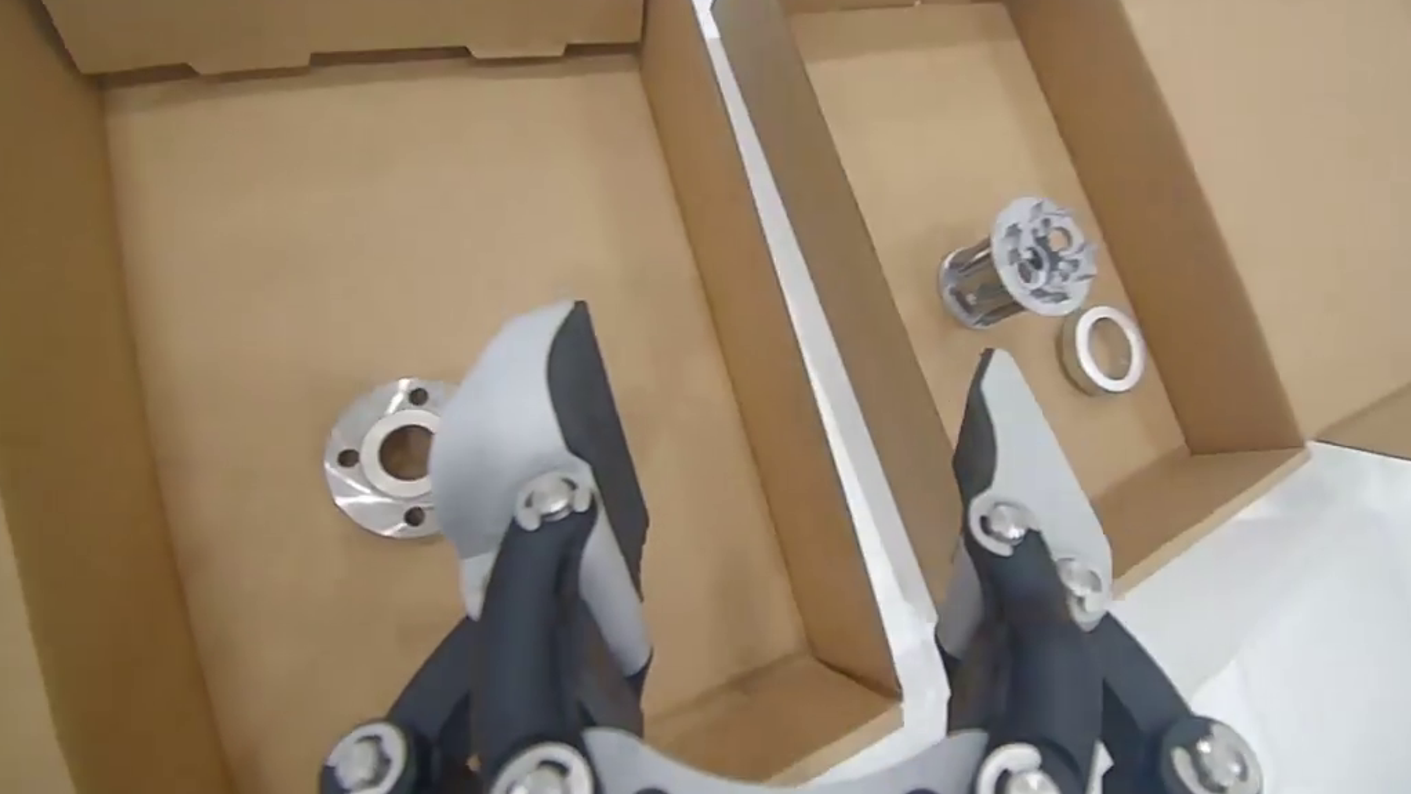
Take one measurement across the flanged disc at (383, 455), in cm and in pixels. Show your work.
Physical size ≈ 5.4 cm
Endpoints: (378, 536), (389, 384)
Apparent size = √((389 - 378)² + (536 - 384)²) = 152 px
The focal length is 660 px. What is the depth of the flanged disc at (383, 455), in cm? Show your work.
Depth = focal length · physical size / apparent size = 660 · 5.4 / 152 = 23.4 cm
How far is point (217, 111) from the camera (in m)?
0.238
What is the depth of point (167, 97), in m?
0.236
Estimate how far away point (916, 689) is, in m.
0.297
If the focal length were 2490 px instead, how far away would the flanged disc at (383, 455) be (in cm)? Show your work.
Depth = focal length · physical size / apparent size = 2490 · 5.4 / 152 = 88.5 cm
